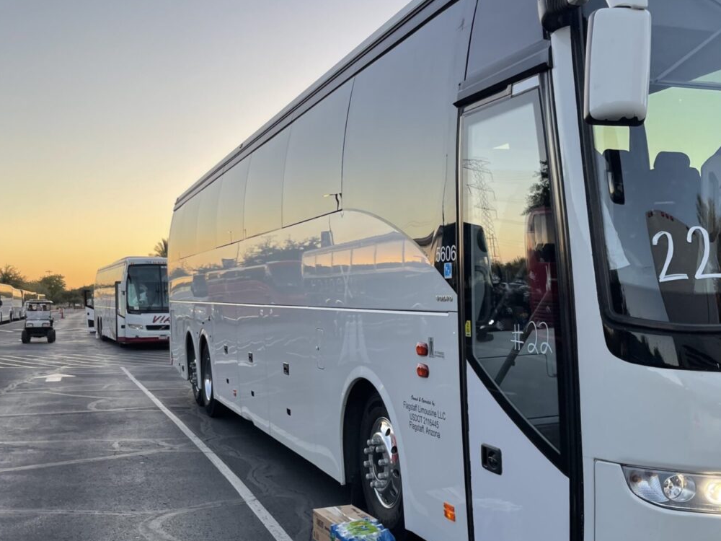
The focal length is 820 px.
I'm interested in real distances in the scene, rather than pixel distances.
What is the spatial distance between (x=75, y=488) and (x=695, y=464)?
631cm

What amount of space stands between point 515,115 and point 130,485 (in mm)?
5663

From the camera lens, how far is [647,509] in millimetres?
3133

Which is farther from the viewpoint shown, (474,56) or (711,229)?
(474,56)

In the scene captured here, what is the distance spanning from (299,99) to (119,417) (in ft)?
22.1

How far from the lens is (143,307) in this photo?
3102 cm

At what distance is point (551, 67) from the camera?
12.0ft

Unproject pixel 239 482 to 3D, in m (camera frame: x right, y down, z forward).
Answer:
(-1.18, 2.06, 7.88)

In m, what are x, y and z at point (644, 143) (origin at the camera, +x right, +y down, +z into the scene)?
(1.17, -0.52, 3.39)

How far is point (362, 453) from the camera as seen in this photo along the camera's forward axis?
6069 millimetres

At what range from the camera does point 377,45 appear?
20.5ft

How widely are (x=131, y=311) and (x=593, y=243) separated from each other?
1150 inches

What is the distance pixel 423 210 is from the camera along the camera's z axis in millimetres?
5007

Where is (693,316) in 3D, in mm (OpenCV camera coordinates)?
(1303, 180, 3177)

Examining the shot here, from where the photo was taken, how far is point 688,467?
3091 mm

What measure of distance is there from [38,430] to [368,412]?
7162 millimetres

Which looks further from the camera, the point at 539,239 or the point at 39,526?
the point at 39,526

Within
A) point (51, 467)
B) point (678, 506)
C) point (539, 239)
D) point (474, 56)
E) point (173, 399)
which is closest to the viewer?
point (678, 506)

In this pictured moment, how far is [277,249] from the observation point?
8.33 metres

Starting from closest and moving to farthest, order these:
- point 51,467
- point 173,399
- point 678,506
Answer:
1. point 678,506
2. point 51,467
3. point 173,399

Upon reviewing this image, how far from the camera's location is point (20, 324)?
73.9 m

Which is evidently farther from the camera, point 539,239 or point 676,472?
point 539,239

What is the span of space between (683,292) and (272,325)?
18.5 ft
